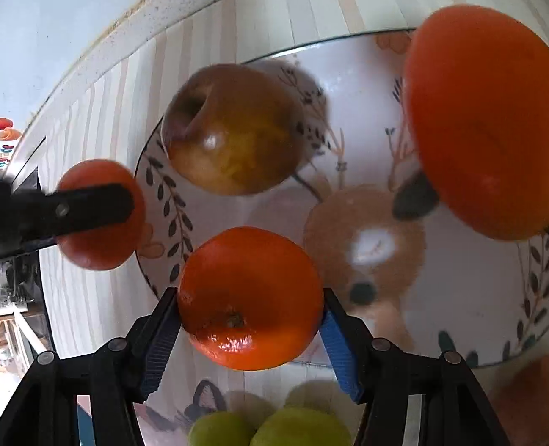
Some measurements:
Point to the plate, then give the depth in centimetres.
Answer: (461, 310), 10 cm
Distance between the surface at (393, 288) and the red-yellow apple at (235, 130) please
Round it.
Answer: around 10 cm
